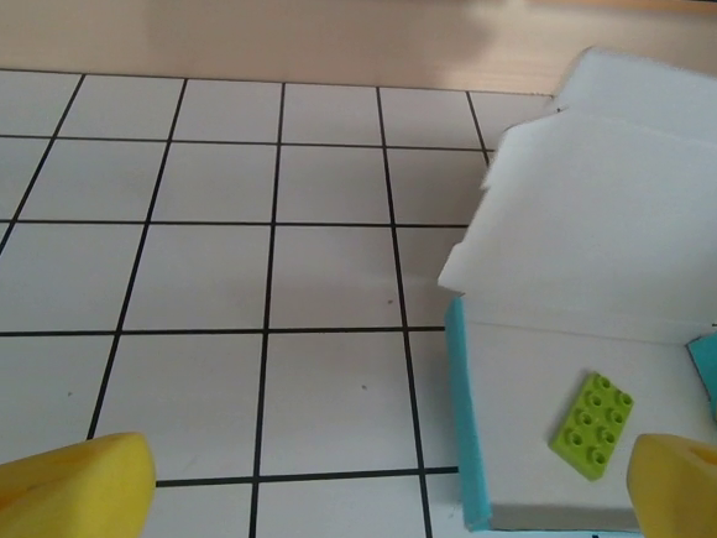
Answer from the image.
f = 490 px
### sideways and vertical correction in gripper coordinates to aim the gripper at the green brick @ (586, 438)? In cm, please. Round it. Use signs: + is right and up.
[13, -16]

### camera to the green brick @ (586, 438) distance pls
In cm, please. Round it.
31

